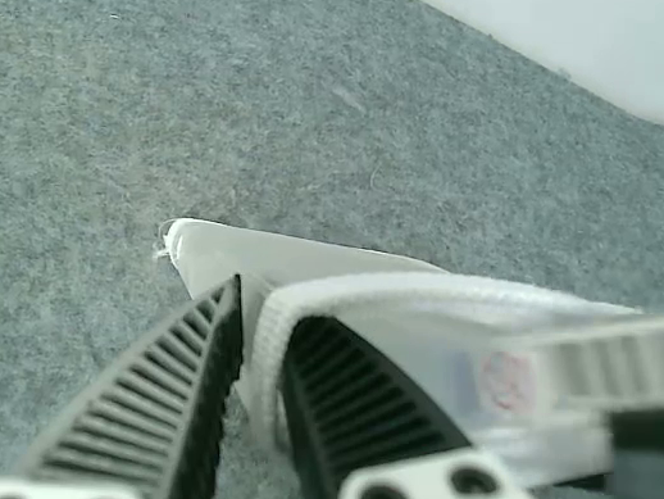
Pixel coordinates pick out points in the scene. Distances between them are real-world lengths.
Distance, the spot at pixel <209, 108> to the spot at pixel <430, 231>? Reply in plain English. Between the spot at pixel <209, 108> and the spot at pixel <430, 231>, the distance is 175 mm.
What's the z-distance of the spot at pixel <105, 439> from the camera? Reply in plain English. In camera coordinates, the spot at pixel <105, 439> has a depth of 86 mm.
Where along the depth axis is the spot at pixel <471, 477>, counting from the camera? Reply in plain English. From where the picture was taken, the spot at pixel <471, 477> is about 81 mm away.
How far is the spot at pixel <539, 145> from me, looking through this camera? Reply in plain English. The spot at pixel <539, 145> appears at a camera distance of 491 mm.
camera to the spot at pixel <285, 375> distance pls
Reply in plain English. From the lens, the spot at pixel <285, 375> is about 116 mm away.
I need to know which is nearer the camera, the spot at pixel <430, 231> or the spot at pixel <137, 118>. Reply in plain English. Comparing the spot at pixel <430, 231> and the spot at pixel <137, 118>, the smaller distance from the camera belongs to the spot at pixel <137, 118>.
